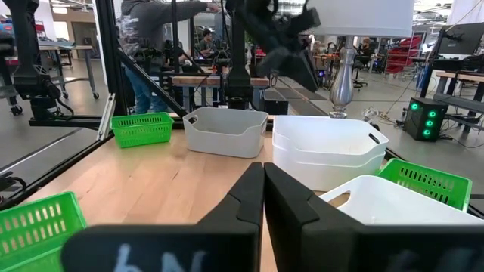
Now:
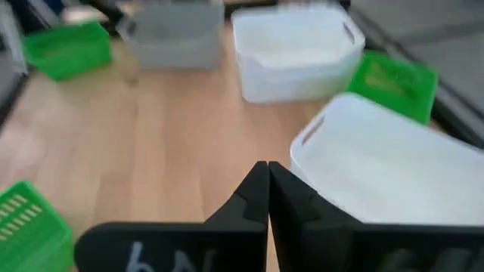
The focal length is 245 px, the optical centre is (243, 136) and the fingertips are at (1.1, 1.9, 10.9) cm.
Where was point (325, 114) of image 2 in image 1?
[350, 188]
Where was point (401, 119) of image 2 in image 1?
[423, 197]
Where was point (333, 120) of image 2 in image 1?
[359, 195]
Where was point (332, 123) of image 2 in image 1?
[358, 198]
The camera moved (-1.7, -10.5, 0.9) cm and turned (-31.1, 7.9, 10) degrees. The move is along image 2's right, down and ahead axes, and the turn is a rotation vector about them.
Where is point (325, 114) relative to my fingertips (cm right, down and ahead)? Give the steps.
Match in image 1: (350, 188)
Lens distortion: small
Without the rotation = (350, 188) rotated by (31.1, -7.9, -10) degrees = (311, 35)
Parallax in y = 35 - 114 = -79 px
Pixels from centre = 35 - 136 = -101 px
Depth = (focal length * move down - pixels from centre * move ahead) / parallax = (245 * (-10.5) - (-101) * 0.9) / (-79) = (-2572.5 - (-90.9)) / (-79) = -2481.6 / (-79) = 31.4 cm
Right of the camera = (x - centre x) * depth / focal length = (325 - 243) * 31.4 / 245 = 10.5 cm
Down from the camera = (y - centre y) * depth / focal length = (114 - 136) * 31.4 / 245 = -2.8 cm
From the fingertips = (right, down, depth) - fingertips = (10.5, -2.8, 31.4) - (1.1, 1.9, 10.9) = (9.4, -4.7, 20.5) cm
Is that point where the fingertips would close? no
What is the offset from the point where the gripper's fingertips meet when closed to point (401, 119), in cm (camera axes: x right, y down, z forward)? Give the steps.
Match in image 1: (423, 197)
Lens distortion: small
Without the rotation = (423, 197) rotated by (31.1, -7.9, -10) degrees = (378, 33)
Parallax in y = 33 - 119 = -86 px
Pixels from centre = 33 - 136 = -103 px
Depth = (focal length * move down - pixels from centre * move ahead) / parallax = (245 * (-10.5) - (-103) * 0.9) / (-86) = (-2572.5 - (-92.7)) / (-86) = -2479.8 / (-86) = 28.8 cm
Right of the camera: about 18.8 cm
Down from the camera: about -2.0 cm
From the fingertips = (right, down, depth) - fingertips = (18.8, -2.0, 28.8) - (1.1, 1.9, 10.9) = (17.7, -3.9, 17.9) cm
Is that point where the fingertips would close? no
